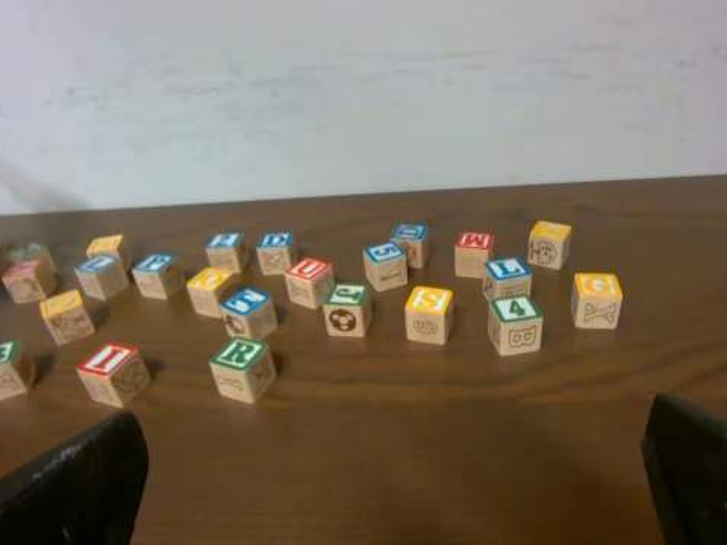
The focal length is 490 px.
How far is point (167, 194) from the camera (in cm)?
64.0
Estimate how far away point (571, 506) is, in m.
0.250
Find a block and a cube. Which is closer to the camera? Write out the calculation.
Block: pixel (243, 365), depth ≈ 31.9 cm
Cube: pixel (430, 300), depth ≈ 36.2 cm
Compare the depths: 31.9 < 36.2
Closer: block
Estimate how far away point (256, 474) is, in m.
0.284
